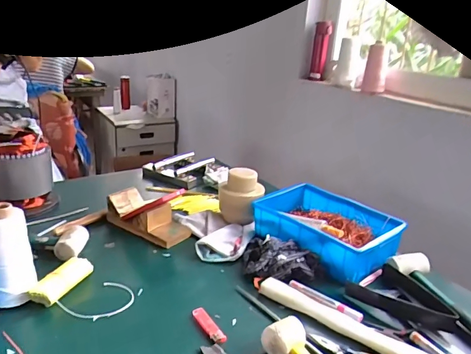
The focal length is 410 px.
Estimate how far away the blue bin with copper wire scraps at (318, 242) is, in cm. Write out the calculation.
Edge pixels: (252, 202), (389, 258)
Real span: about 33.3 cm
Span in the image = sqrt((389 - 252)^2 + (258 - 202)^2) = 148 px
Distance = focal length * real span / span in the image = 410 * 33.3 / 148 = 92.2 cm
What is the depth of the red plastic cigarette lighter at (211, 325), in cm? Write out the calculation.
Edge pixels: (194, 309), (222, 343)
Real span: about 7.2 cm
Span in the image = sqrt((222 - 194)^2 + (343 - 309)^2) = 44 px
Distance = focal length * real span / span in the image = 410 * 7.2 / 44 = 67.1 cm
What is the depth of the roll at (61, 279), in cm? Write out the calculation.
Edge pixels: (34, 301), (87, 259)
Real span: about 11.9 cm
Span in the image = sqrt((87 - 34)^2 + (301 - 259)^2) = 68 px
Distance = focal length * real span / span in the image = 410 * 11.9 / 68 = 71.8 cm
